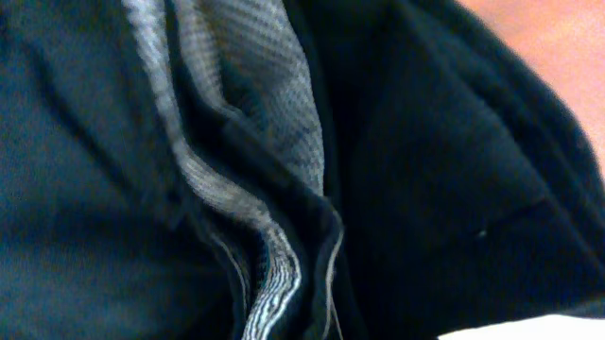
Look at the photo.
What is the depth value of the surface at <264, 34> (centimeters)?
8.7 centimetres.
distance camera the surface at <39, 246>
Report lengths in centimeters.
10.6 centimetres.
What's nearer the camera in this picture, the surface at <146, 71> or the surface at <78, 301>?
The surface at <146, 71>.
